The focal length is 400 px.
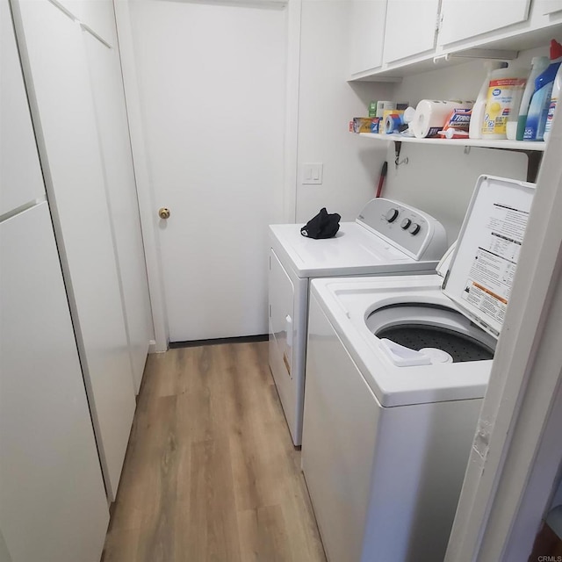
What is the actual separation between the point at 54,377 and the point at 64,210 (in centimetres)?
49

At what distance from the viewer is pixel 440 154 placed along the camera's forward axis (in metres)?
1.91

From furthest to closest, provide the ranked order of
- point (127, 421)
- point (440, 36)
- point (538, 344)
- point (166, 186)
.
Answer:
point (166, 186)
point (127, 421)
point (440, 36)
point (538, 344)

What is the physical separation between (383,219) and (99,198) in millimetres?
1343

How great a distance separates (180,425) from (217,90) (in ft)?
6.09

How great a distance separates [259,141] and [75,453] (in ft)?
6.18

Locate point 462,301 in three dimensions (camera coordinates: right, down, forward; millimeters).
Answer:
(596, 68, 1312)

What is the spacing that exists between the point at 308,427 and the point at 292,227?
1.08 m

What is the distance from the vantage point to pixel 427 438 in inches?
37.9

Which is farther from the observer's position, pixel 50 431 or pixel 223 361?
pixel 223 361

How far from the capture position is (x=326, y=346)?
1.32 meters

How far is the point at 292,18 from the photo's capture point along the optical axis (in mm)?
2172

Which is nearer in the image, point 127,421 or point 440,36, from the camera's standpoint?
point 440,36

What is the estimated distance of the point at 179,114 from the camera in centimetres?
228

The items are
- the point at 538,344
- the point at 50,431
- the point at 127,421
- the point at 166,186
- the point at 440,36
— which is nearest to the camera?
the point at 538,344

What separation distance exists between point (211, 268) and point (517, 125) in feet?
6.29

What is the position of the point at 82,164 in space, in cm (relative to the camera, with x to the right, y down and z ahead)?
(-70, -41, 141)

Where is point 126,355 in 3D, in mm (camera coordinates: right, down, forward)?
(-744, 358, 1927)

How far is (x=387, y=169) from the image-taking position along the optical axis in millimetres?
2508

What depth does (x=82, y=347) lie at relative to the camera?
1.29 metres

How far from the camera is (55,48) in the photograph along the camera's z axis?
3.89 feet

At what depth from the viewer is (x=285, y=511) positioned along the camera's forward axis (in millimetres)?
1647

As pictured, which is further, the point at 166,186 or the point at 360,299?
the point at 166,186
